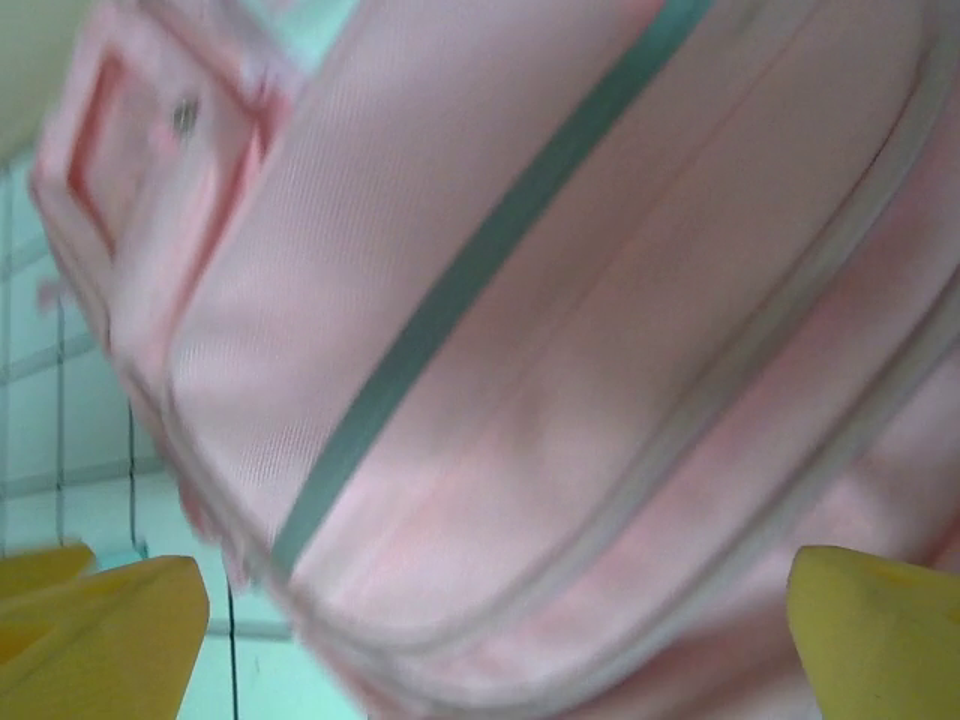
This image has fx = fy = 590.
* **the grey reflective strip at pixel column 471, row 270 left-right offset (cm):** 0.4 to the left
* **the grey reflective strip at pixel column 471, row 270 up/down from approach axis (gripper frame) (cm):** 2.7 up
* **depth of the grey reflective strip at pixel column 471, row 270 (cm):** 14.9
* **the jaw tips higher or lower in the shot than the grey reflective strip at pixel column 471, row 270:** lower
